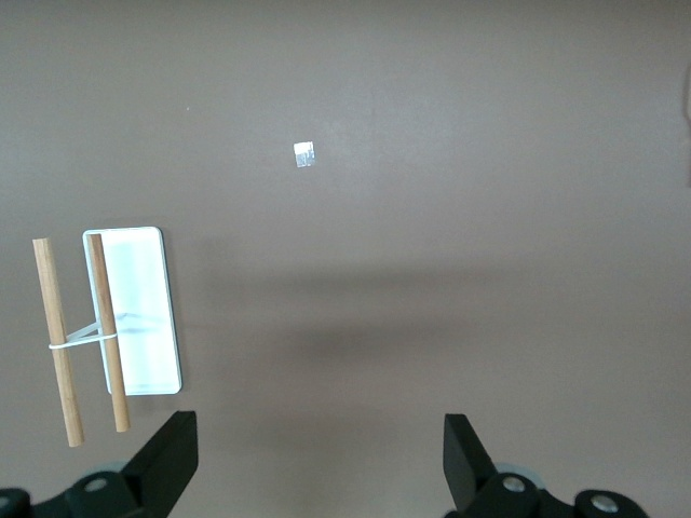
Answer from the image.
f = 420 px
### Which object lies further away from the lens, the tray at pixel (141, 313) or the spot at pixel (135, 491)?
the tray at pixel (141, 313)

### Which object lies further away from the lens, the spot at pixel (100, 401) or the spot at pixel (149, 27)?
the spot at pixel (100, 401)

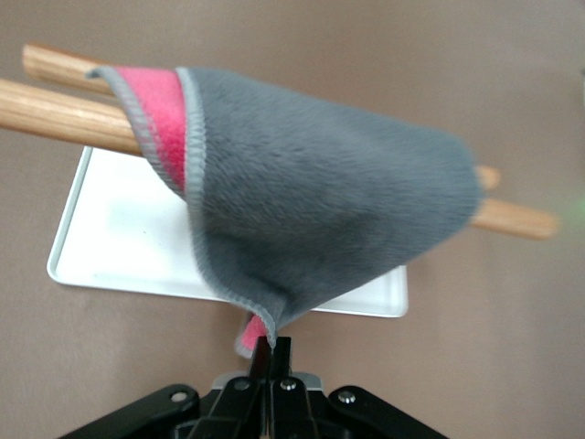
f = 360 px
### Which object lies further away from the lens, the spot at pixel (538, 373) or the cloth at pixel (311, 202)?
the spot at pixel (538, 373)

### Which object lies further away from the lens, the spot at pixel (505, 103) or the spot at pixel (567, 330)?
the spot at pixel (505, 103)

